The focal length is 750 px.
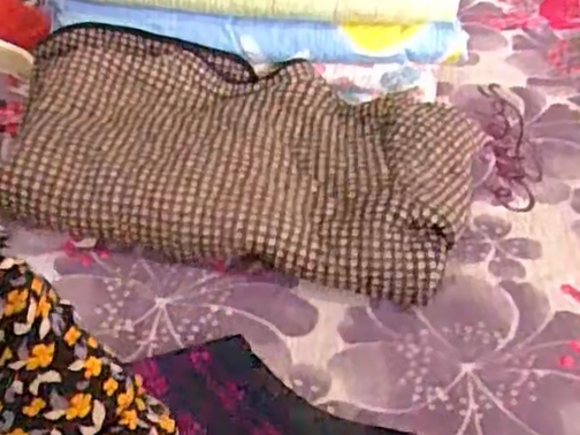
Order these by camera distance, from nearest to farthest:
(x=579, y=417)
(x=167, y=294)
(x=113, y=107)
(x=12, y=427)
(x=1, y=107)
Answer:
(x=12, y=427) → (x=579, y=417) → (x=167, y=294) → (x=113, y=107) → (x=1, y=107)

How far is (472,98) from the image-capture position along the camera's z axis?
96.8 cm

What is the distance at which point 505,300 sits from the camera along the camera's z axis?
0.729 metres

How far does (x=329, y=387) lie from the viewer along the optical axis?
655 mm

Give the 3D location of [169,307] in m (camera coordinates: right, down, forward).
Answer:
(-0.112, 0.082, 0.694)

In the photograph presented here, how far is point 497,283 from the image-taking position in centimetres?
74.9

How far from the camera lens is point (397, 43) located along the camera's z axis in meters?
0.895

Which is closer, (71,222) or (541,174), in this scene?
(71,222)

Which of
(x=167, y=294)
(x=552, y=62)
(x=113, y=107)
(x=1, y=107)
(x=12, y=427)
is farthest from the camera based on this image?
(x=552, y=62)

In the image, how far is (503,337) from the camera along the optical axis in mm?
696

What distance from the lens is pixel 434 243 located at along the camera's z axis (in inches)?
27.20

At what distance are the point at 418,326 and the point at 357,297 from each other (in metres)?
0.060

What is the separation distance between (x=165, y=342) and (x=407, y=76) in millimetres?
444

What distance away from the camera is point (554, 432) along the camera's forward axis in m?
0.624

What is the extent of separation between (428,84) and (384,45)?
0.075 m

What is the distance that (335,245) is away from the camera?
2.244ft

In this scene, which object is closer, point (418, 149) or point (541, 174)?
point (418, 149)

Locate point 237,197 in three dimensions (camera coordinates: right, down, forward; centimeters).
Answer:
(-5.1, -2.0, 70.8)

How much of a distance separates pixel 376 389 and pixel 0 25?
712mm

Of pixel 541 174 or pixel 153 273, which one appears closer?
pixel 153 273

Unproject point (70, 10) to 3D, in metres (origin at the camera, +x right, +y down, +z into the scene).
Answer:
(-0.259, -0.244, 0.854)

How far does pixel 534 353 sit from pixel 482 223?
0.528 feet

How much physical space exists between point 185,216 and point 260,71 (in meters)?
0.271
